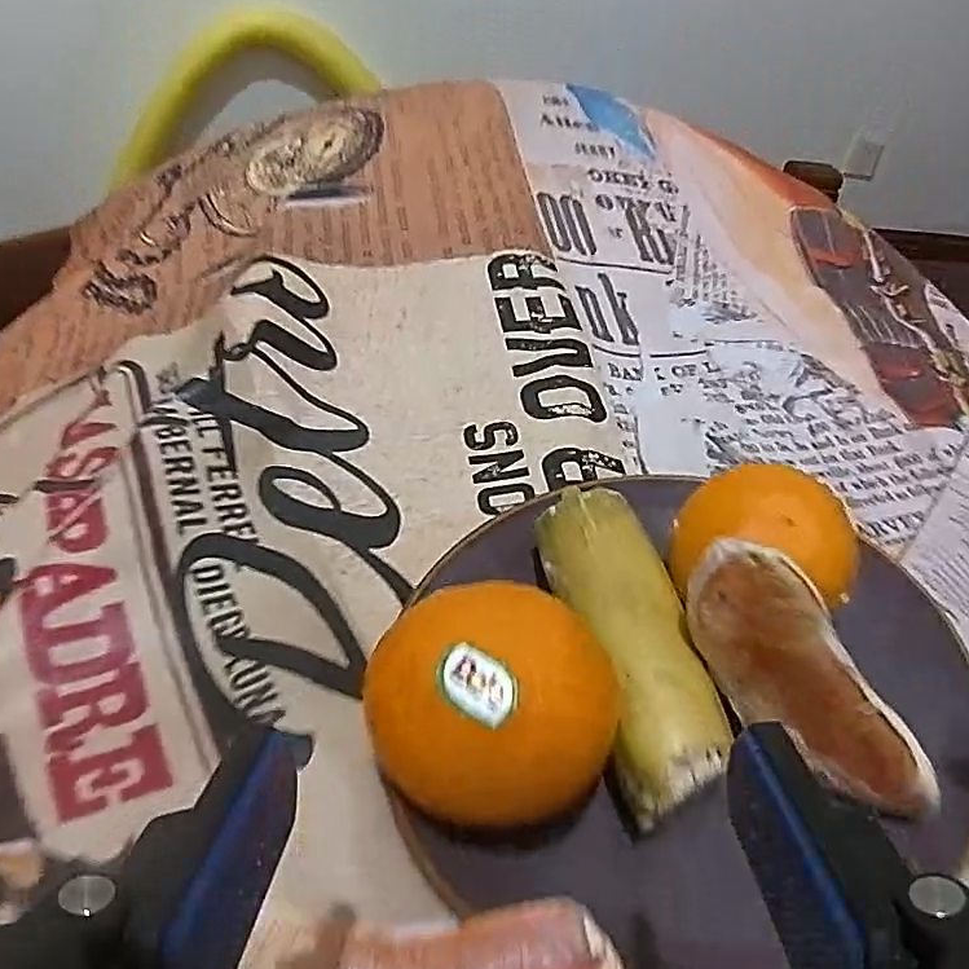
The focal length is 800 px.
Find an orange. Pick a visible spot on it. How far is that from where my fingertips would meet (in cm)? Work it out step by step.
Where the fingertips would meet: pixel (513, 741), depth ≈ 13.1 cm
Orange: pixel (488, 688), depth ≈ 18.3 cm
Forward = object depth − fingertip depth = 18.3 − 13.1 = 5.2 cm
Right of the fingertips ≈ -0.6 cm
Down from the fingertips ≈ 0.1 cm
Total distance = √(forward² + right² + down²) = √(5.2² + (-0.6)² + 0.1²) = 5.2 cm
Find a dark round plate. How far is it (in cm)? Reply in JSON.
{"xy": [675, 898], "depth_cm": 20.4}
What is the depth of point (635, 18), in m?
1.198
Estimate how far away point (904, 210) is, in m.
1.669
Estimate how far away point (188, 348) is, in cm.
36.7
